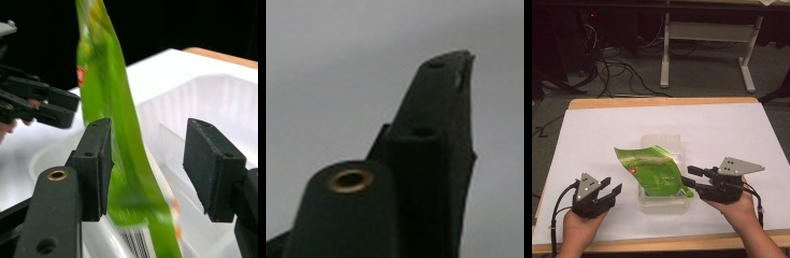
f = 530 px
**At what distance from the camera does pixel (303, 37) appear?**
8.9 inches

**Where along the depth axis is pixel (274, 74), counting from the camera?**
8.5 inches

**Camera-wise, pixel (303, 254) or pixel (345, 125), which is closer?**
Pixel (303, 254)

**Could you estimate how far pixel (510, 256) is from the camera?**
6.4 inches

